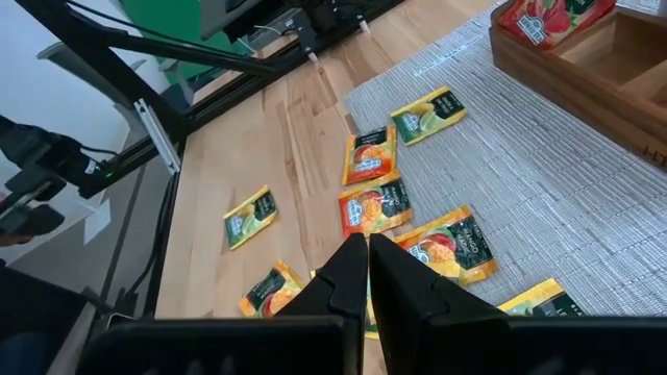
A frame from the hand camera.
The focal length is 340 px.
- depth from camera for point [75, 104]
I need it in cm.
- Roughly 259.0 cm
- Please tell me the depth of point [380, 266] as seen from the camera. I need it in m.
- Roughly 0.084 m
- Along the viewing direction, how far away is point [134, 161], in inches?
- Roughly 28.7 in
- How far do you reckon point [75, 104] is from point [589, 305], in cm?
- Roughly 333.8 cm
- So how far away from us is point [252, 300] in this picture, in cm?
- Roughly 35.4 cm
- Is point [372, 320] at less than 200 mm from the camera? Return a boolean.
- False
